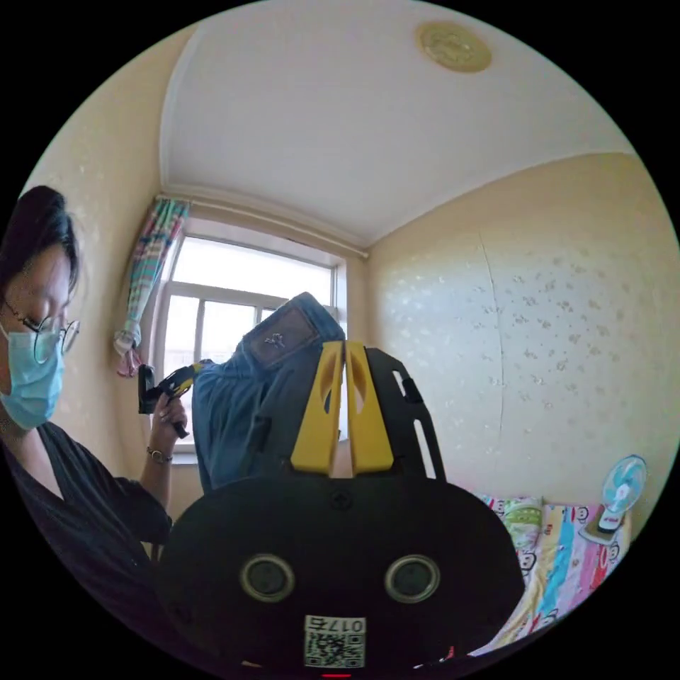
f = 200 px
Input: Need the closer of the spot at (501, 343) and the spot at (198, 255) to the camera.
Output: the spot at (501, 343)
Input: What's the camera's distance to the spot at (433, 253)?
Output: ~4.9 feet
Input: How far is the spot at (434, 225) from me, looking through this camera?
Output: ~4.8 feet
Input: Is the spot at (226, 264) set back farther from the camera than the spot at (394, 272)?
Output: no
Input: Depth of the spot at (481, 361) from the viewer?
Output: ~3.8 feet
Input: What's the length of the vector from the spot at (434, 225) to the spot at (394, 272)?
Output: ~2.0 feet
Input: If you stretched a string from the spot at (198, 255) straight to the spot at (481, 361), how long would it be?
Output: ~8.1 feet
